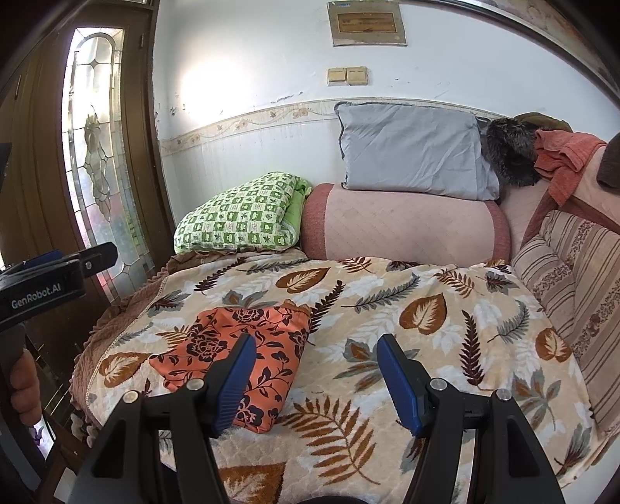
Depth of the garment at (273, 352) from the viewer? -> 39.2 cm
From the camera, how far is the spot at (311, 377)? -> 40.6 cm
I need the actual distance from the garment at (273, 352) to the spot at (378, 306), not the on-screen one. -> 30.1 cm
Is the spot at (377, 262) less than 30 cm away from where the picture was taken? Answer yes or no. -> No
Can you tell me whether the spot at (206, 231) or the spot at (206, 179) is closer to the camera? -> The spot at (206, 231)
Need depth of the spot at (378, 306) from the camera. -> 57.9 cm
